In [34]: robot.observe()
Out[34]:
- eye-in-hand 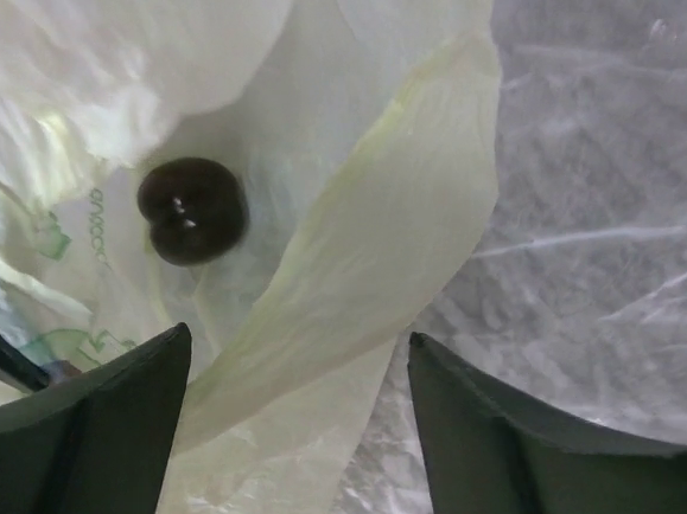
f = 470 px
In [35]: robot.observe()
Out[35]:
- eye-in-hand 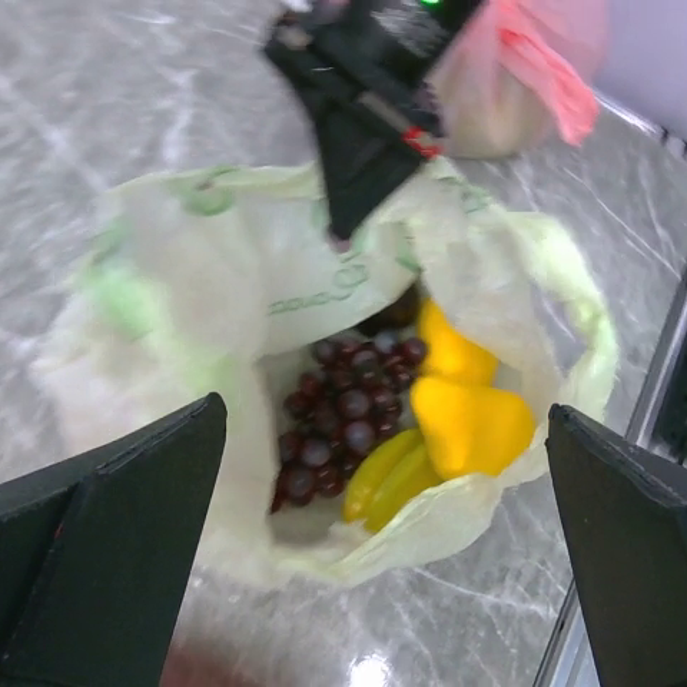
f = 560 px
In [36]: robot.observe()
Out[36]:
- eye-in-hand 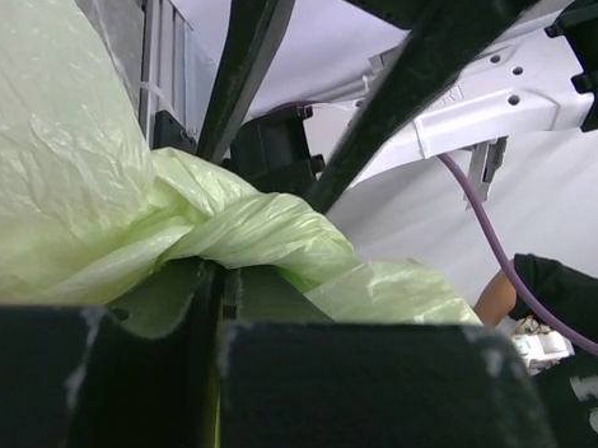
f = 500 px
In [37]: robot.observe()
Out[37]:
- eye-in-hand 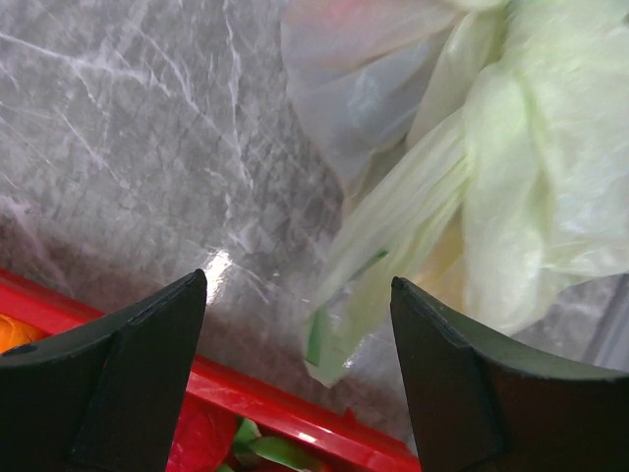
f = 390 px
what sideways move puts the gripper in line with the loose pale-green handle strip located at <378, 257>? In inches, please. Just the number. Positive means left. -1.4
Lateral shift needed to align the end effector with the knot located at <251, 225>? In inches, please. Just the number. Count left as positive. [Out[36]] -0.3
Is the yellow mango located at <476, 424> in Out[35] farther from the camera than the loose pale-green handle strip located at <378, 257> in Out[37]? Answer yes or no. yes
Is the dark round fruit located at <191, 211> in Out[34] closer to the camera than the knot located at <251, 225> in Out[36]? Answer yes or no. no
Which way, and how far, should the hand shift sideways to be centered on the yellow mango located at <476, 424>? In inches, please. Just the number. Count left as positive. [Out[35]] -2.0
